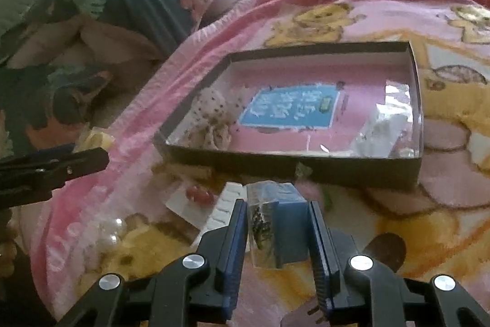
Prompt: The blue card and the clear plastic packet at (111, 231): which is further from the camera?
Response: The blue card.

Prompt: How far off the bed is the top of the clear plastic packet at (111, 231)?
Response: 30 millimeters.

